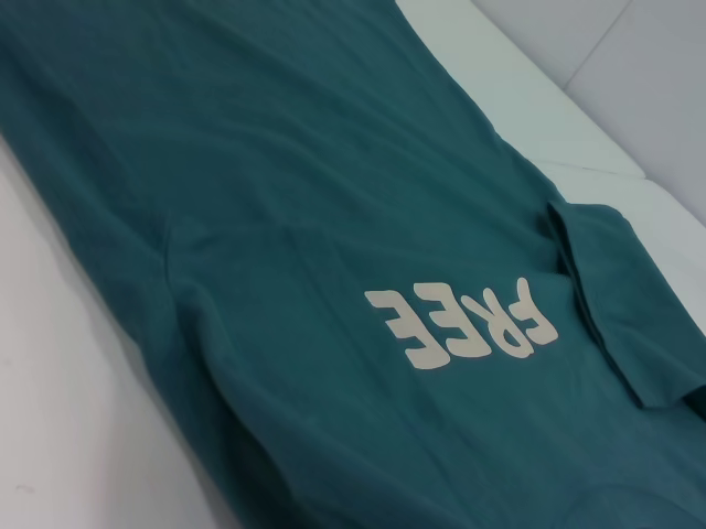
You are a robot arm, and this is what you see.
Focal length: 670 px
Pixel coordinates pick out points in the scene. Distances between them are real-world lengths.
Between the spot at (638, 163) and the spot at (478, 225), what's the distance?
512 mm
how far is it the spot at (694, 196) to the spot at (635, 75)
182 mm
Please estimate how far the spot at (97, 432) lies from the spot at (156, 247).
94 mm
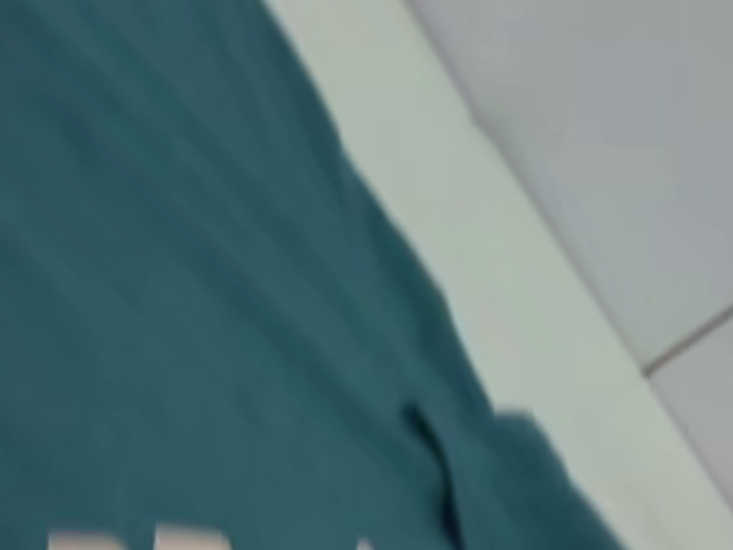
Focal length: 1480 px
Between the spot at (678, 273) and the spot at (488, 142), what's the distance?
144 mm
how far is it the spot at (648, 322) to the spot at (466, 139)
162 mm
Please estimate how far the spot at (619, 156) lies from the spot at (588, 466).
308 mm
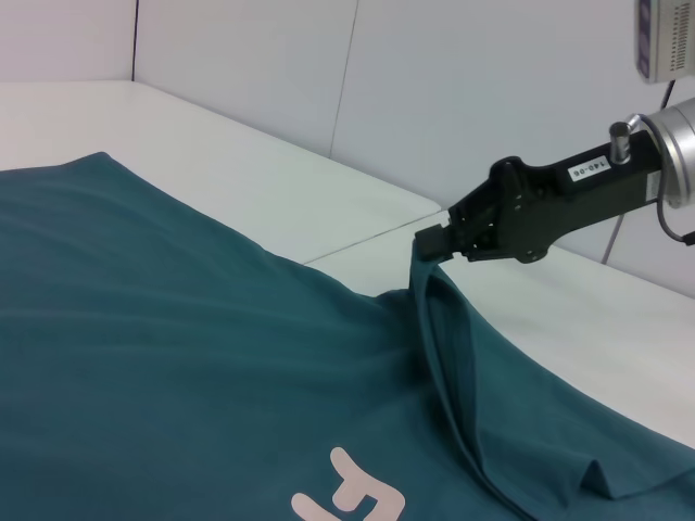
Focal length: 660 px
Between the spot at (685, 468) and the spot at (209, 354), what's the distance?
297 mm
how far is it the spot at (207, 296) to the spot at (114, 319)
73 mm
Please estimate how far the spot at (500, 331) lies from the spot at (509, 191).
155 mm
